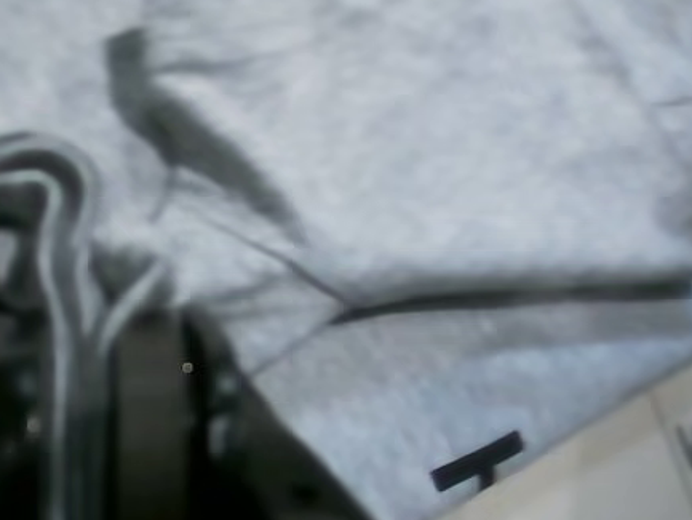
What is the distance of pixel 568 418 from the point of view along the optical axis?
0.867ft

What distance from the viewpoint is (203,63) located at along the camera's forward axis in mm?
207

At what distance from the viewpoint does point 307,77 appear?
0.227 meters

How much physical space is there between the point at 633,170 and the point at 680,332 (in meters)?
0.052

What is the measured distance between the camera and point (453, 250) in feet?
0.784

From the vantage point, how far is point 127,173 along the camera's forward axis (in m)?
0.198

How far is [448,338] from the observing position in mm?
246

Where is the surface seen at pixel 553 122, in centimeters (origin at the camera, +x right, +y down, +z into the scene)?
(5.5, -3.7, 27.6)

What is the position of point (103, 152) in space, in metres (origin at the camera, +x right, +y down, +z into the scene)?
(-0.055, -0.025, 0.196)

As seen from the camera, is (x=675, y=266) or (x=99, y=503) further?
(x=675, y=266)

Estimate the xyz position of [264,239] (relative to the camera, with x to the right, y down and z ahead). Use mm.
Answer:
(-20, -5, 210)

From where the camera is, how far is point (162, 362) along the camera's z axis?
98 mm

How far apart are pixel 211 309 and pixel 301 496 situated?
0.121 m

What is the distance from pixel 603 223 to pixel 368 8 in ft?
0.299

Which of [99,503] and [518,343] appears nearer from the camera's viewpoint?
[99,503]

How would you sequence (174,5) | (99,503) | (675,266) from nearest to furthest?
(99,503) → (174,5) → (675,266)

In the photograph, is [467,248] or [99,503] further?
[467,248]

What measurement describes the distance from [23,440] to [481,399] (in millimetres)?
175

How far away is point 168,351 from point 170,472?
16mm

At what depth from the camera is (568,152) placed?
0.276 m

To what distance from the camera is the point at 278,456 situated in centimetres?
8.9

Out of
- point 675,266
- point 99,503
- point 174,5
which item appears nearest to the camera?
point 99,503

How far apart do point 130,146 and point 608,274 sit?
145mm
